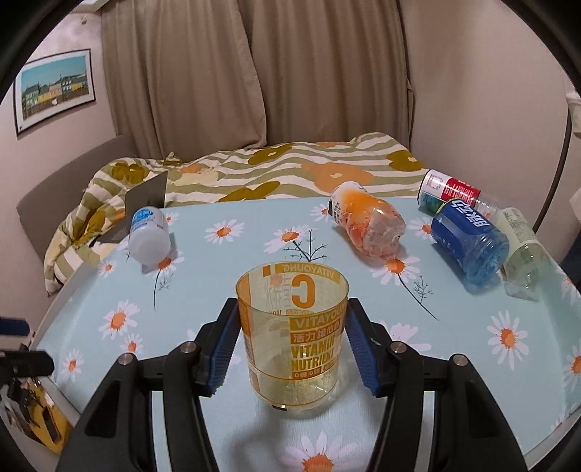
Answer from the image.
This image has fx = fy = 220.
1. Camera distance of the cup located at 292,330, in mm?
91 mm
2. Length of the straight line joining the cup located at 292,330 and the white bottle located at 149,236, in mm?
242 mm
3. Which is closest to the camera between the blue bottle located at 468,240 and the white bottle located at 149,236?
The blue bottle
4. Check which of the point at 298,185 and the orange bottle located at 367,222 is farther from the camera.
The point at 298,185
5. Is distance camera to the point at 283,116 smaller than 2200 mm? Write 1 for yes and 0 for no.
1
